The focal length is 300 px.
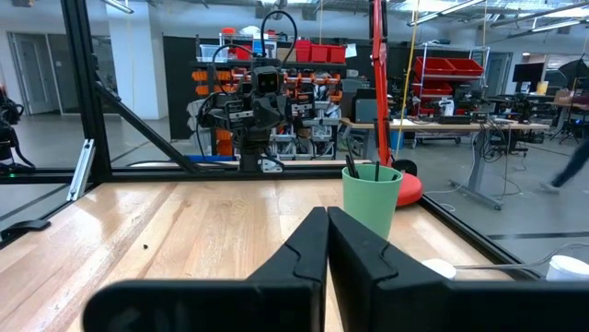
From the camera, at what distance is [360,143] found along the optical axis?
287.3cm

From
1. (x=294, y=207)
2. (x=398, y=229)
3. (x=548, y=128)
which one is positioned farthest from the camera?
(x=548, y=128)

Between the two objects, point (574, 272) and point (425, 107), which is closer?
point (574, 272)

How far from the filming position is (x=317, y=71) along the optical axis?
86.10 inches

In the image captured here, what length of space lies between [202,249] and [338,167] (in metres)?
0.47

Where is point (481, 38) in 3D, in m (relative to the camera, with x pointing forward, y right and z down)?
(4.730, 2.983, -2.078)

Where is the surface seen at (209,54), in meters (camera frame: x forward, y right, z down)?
(2.617, -0.760, -0.997)

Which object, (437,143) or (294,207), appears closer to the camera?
(294,207)

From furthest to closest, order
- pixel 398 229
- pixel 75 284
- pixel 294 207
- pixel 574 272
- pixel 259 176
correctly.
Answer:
pixel 259 176 > pixel 294 207 > pixel 398 229 > pixel 75 284 > pixel 574 272

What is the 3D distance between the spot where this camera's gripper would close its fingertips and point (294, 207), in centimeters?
50.6

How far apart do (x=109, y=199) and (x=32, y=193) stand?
276.4 centimetres

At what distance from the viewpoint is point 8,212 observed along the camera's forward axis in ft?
7.44

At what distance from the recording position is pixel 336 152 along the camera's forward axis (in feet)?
8.32

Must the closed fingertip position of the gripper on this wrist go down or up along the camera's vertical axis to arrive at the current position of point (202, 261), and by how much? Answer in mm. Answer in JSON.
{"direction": "down", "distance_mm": 116}

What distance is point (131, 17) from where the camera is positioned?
178.99 inches

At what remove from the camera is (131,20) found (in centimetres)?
455.6

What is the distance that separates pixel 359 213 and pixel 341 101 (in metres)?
2.03

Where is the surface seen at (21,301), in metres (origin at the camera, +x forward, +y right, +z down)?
(0.346, -0.320, 0.155)

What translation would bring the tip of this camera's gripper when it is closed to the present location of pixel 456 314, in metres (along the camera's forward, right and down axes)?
(-0.074, 0.009, -0.001)

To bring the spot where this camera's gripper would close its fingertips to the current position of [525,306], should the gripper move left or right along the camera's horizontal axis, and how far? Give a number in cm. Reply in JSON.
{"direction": "right", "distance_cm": 1.7}

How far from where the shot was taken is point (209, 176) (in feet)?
2.46

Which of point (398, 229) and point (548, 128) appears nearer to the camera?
point (398, 229)

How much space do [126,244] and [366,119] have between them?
80.36 inches

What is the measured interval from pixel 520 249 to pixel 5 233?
8.347ft

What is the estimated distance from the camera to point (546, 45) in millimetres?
4708

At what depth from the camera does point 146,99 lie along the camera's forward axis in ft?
15.83

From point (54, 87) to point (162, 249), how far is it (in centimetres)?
567.5
